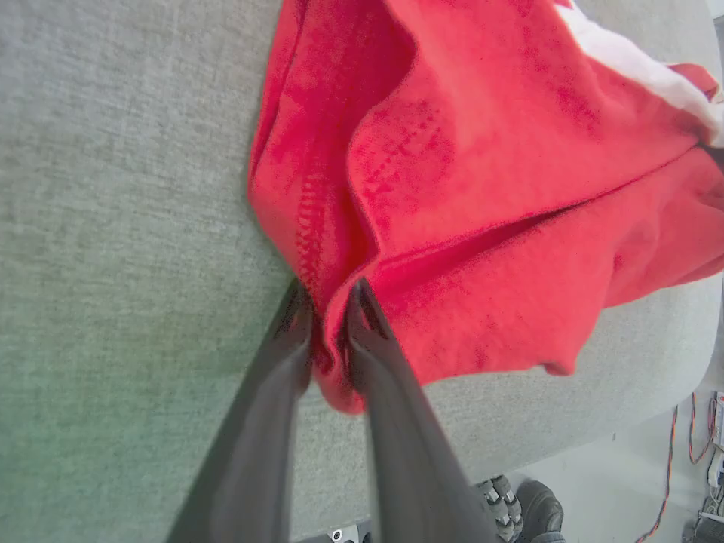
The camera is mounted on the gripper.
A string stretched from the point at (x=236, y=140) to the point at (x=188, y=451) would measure 9.3 cm.
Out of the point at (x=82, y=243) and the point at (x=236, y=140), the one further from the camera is the point at (x=236, y=140).
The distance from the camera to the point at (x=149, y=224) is 8.9 cm.
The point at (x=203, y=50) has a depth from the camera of 8.8 cm.
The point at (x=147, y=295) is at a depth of 8.9 cm.
